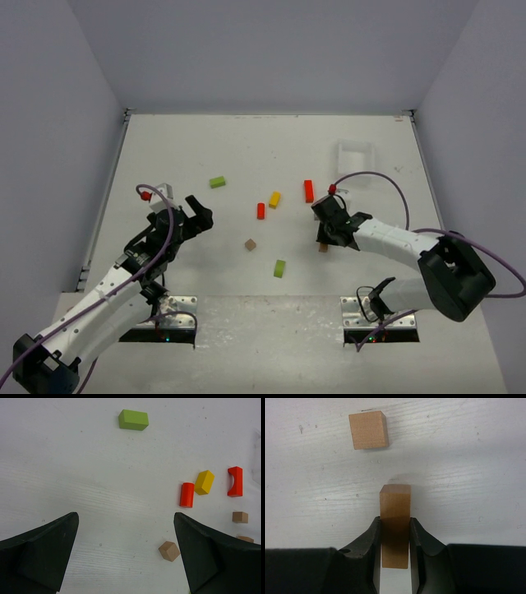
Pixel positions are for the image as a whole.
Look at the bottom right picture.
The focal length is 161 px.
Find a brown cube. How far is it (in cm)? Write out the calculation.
Pixel: (368, 430)
Edges: (366, 412), (371, 448)
Size in pixels = √((371 - 366)² + (448 - 412)²) = 36 px
True size ≈ 2.5 cm
Distance = focal length · true size / size in pixels = 161 · 2.5 / 36 = 11.2 cm
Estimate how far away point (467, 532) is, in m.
0.16
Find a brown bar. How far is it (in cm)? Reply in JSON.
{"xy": [395, 520], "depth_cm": 13.2}
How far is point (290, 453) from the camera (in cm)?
14.9
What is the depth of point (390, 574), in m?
0.18
